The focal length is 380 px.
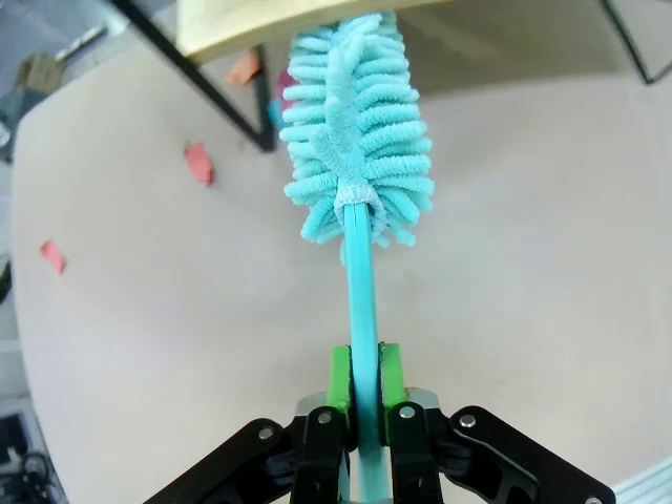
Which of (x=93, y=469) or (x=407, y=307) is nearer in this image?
(x=407, y=307)

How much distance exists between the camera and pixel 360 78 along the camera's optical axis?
0.15m

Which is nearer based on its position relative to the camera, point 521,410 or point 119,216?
point 521,410

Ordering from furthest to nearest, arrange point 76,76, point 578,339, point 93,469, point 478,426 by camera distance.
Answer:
point 76,76
point 93,469
point 578,339
point 478,426

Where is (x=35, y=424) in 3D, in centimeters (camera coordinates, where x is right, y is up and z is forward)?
(-143.5, -78.5, 125.1)

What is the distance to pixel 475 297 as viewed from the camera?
0.973 ft

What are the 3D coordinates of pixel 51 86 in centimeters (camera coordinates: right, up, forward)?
(-154.2, 92.1, 147.1)

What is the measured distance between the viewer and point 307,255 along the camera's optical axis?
319mm

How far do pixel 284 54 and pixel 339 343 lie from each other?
0.28m

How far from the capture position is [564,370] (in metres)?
0.28

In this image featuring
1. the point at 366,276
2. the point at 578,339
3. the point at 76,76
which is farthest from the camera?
the point at 76,76

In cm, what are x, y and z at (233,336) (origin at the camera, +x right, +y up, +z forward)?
(-9.4, -6.9, 32.4)

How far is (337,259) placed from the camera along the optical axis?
31.5cm

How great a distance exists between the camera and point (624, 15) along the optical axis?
282 millimetres

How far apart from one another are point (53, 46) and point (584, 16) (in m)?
2.56

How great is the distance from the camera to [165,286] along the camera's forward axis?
0.34 m

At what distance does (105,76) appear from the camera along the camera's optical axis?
1.227 feet

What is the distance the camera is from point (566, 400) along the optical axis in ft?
0.91

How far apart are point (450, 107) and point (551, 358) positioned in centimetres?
23.5

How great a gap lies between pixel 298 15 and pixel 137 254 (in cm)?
28.3

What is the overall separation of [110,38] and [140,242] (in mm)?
1914

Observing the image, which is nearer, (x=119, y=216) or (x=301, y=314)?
(x=301, y=314)

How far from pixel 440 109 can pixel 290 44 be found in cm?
16.2
